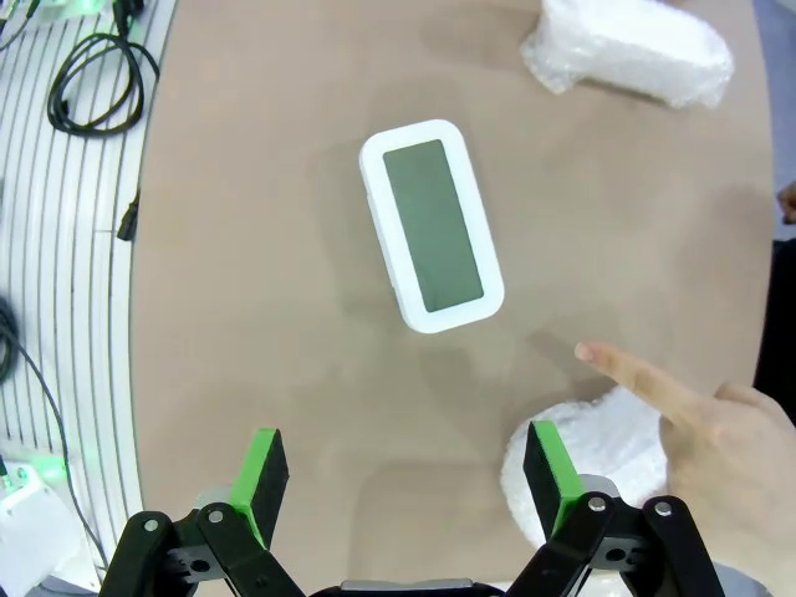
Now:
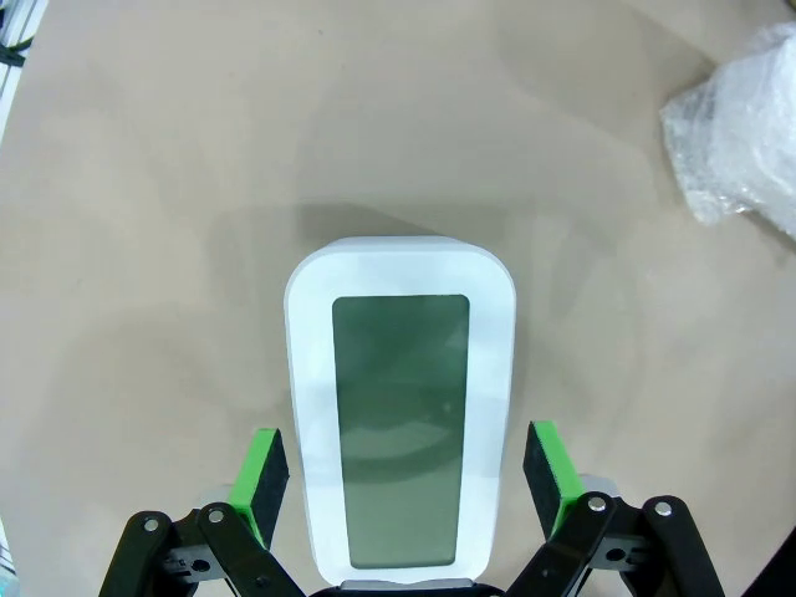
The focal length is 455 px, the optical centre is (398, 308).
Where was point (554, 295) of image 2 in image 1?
[491, 154]
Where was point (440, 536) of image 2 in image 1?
[470, 276]
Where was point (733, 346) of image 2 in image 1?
[619, 162]
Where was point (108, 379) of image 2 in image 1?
[248, 273]
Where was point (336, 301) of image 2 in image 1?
[384, 155]
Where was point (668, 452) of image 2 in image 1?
[607, 237]
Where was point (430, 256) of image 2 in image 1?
[418, 126]
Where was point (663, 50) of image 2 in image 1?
[510, 19]
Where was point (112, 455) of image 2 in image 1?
[252, 332]
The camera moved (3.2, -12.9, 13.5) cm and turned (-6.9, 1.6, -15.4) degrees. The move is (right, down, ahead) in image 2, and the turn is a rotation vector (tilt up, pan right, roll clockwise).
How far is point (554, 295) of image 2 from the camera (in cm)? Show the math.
In image 1: (491, 154)
Lens distortion: too large to triangulate
Estimated depth ≈ 18.0 cm
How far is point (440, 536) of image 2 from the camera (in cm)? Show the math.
In image 1: (470, 276)
Lens distortion: too large to triangulate
Estimated depth ≈ 15.5 cm
